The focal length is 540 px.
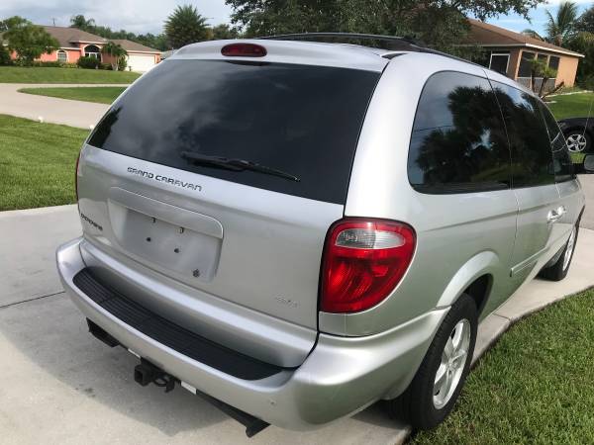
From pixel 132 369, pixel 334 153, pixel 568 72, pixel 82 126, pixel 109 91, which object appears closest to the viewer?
pixel 334 153

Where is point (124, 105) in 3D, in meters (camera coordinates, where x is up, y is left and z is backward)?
(0.61, 0.90, -2.79)

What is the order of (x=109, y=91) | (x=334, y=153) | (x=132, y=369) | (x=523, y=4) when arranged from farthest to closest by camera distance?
(x=109, y=91) → (x=523, y=4) → (x=132, y=369) → (x=334, y=153)

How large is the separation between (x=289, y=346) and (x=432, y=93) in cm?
126

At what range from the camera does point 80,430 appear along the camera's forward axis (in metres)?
2.55

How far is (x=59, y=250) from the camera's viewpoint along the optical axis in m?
2.94

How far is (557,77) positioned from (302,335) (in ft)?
160

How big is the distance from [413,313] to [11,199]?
5.52 m

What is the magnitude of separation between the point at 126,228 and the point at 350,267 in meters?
1.13

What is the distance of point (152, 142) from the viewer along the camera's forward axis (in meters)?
2.45

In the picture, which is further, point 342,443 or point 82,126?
point 82,126

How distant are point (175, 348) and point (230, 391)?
319 millimetres

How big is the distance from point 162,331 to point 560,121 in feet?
47.8

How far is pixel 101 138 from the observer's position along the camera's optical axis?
2.74 metres

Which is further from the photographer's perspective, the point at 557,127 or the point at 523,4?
the point at 523,4

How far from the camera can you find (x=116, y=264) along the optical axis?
2596mm

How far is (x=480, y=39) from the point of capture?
38.0m

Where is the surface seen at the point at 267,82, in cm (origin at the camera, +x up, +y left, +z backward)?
(60, 12, -230)

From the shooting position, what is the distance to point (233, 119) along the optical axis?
7.45 feet

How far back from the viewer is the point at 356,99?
2.09 meters

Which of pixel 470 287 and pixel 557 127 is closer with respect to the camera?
pixel 470 287

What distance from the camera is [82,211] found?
2812mm

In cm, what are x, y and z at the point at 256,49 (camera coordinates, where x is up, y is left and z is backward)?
(77, 18, -240)
